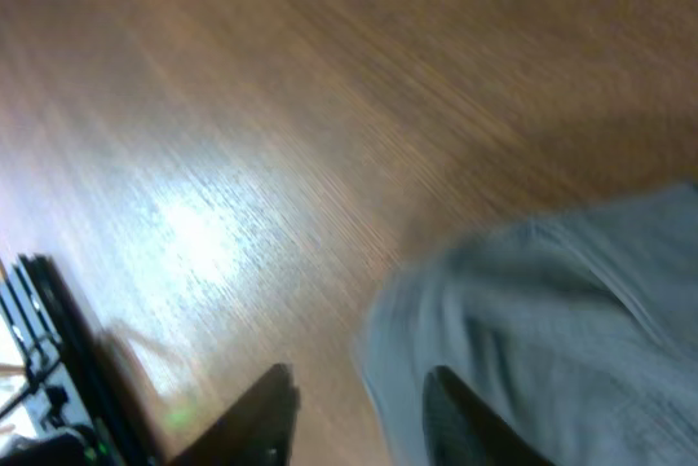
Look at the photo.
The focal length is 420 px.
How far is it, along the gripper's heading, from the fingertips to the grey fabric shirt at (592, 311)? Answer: ~93 millimetres
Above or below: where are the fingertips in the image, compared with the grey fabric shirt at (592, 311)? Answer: Below
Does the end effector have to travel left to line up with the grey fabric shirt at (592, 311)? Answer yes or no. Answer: No
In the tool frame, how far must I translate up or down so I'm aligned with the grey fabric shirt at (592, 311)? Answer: Down 45 millimetres
